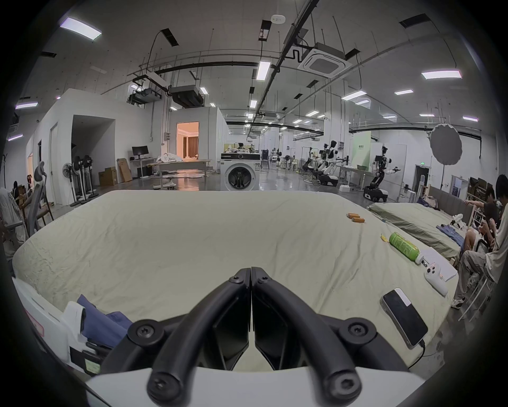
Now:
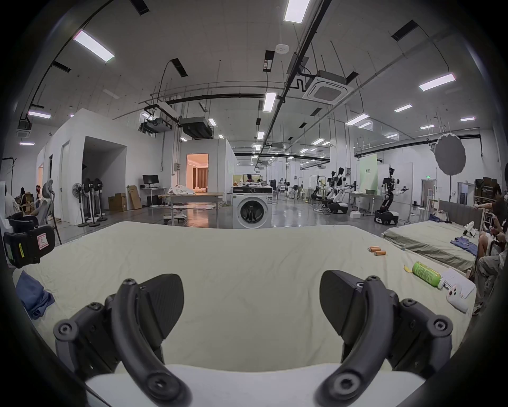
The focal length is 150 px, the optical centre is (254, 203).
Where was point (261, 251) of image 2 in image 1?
[240, 209]
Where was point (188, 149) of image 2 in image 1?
[178, 118]
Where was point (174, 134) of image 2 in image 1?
[164, 103]
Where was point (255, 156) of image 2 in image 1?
[248, 125]
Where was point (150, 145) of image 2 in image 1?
[139, 116]
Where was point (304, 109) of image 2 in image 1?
[300, 80]
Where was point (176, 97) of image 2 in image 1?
[166, 66]
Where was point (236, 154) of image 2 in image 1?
[227, 123]
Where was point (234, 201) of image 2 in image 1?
[222, 167]
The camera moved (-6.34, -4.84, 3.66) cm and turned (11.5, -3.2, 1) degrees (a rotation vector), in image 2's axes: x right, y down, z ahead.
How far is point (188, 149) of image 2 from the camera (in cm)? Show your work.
Same point in image 1: (178, 118)
Lens distortion: too large to triangulate
Depth ≈ 660.0 cm
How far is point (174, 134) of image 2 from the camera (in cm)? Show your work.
Same point in image 1: (164, 103)
Lens distortion: too large to triangulate
Depth ≈ 579.1 cm
